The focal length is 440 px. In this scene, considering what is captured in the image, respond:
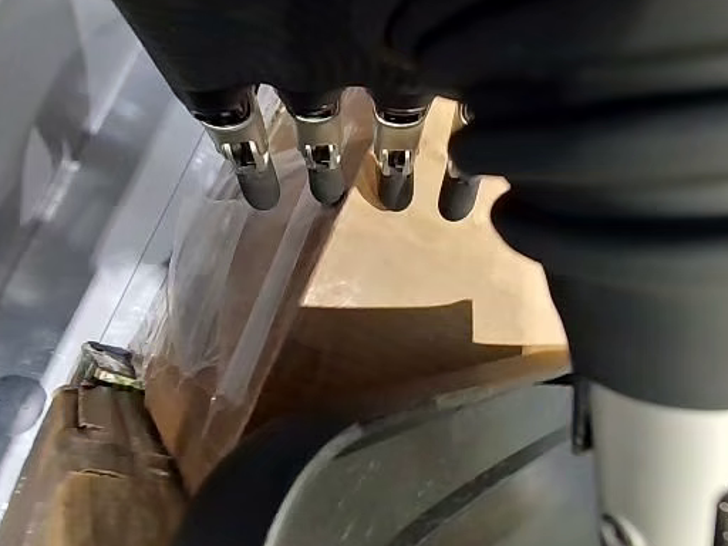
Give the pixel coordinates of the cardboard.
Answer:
[424, 260]

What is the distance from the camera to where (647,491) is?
0.228ft

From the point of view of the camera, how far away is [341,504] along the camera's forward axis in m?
0.117

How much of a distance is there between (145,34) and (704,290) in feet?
0.305

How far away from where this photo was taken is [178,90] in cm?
9.7

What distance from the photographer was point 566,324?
6.9 cm

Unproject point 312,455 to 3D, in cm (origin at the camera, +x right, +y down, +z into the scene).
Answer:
(-1.3, 4.6, 11.0)

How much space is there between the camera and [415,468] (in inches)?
5.39

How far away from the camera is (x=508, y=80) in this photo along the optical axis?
0.056 m

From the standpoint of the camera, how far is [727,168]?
4.8 cm

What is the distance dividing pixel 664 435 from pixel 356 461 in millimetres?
77

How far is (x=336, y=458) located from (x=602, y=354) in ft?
0.243

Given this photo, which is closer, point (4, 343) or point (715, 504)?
point (715, 504)

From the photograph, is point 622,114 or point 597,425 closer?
point 622,114

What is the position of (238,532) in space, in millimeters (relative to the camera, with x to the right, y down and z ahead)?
(-31, 64, 105)

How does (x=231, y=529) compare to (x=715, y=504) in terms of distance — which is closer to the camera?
(x=715, y=504)

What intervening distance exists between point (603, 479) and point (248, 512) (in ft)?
0.263

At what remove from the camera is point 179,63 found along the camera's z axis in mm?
85
